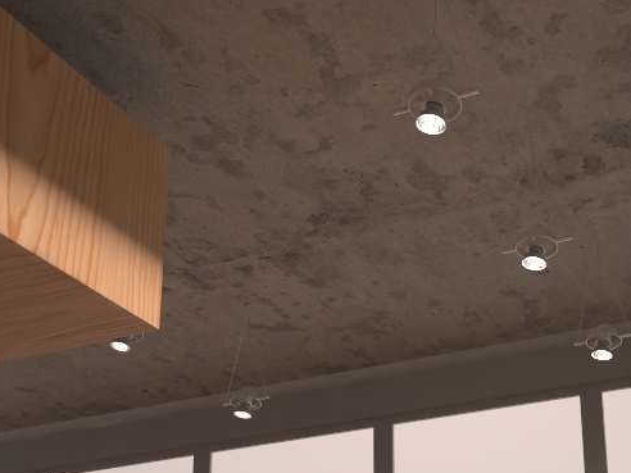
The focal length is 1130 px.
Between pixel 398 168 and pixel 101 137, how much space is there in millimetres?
1116

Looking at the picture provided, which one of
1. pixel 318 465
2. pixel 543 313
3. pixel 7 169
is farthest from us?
pixel 318 465

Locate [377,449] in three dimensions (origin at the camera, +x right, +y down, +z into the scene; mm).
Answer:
(288, 998, 5290)

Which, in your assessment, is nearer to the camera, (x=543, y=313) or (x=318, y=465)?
(x=543, y=313)

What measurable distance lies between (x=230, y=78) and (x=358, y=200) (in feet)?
2.60

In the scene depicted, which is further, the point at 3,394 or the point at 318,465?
the point at 3,394

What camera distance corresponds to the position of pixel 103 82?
11.7 ft

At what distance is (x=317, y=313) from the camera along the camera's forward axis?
196 inches

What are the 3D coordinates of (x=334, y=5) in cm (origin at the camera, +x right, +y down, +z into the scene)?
(6, -61, 321)

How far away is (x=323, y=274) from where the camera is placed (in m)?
4.65

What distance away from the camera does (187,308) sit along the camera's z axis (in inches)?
195

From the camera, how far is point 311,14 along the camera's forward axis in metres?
3.25

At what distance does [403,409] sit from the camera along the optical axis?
208 inches

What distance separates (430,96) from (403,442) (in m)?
2.72

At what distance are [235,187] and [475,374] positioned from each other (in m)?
1.69

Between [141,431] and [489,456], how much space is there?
195 cm

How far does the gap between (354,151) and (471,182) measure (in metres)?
0.44

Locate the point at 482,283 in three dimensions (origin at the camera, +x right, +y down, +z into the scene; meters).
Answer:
(0.69, 0.19, 4.68)

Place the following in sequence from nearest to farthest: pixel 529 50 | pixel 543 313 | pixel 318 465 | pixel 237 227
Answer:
pixel 529 50 → pixel 237 227 → pixel 543 313 → pixel 318 465

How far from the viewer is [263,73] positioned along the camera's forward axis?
11.5 feet

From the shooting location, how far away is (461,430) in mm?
5133

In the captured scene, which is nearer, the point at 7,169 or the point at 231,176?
the point at 7,169

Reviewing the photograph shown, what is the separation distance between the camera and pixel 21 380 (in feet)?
18.9
